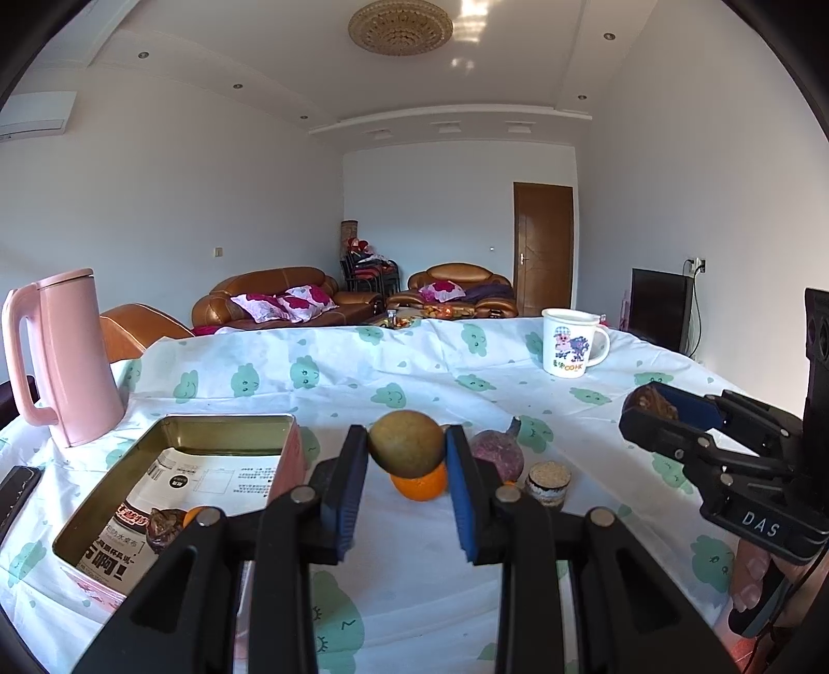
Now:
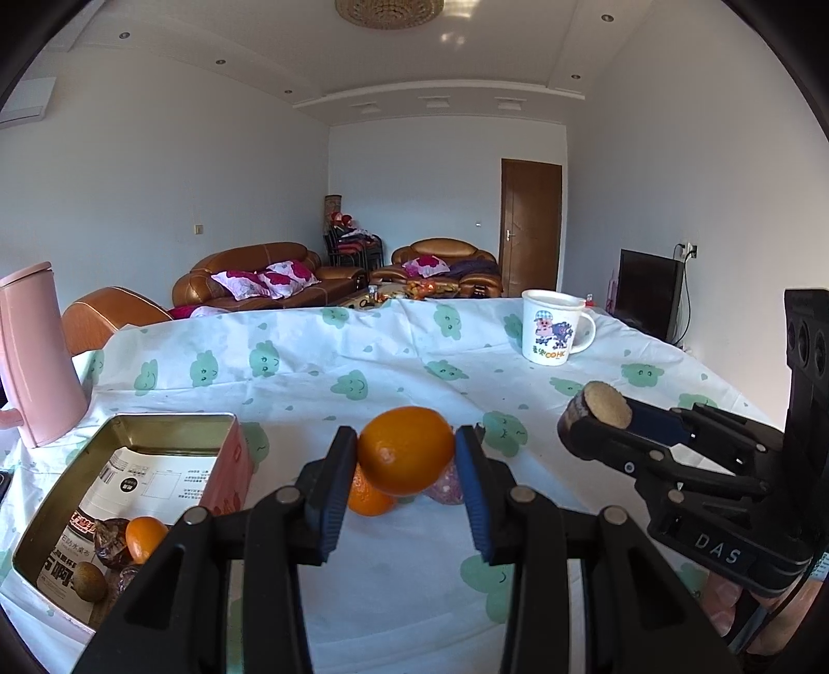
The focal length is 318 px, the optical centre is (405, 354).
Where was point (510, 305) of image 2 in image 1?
[529, 324]
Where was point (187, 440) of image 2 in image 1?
[240, 441]
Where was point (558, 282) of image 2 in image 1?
[572, 305]
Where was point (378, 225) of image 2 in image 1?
[392, 251]
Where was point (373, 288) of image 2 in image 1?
[392, 313]
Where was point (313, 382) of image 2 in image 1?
[353, 393]
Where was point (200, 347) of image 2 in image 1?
[241, 359]
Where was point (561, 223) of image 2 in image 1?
[573, 245]
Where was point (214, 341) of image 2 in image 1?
[255, 355]
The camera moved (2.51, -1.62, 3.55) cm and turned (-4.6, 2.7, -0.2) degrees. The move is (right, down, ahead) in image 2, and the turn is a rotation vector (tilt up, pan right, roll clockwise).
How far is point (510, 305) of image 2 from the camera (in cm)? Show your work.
In image 1: (529, 324)
Lens distortion: small
With the camera's turn undone = (529, 324) rotated by (4.6, -2.7, 0.2) degrees = (513, 299)
Shift in y = 299 − 305 = -6 px, too small to triangulate
Depth ≈ 54.6 cm
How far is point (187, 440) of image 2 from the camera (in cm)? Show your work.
In image 1: (240, 441)
Lens distortion: too large to triangulate
Depth ≈ 22.6 cm
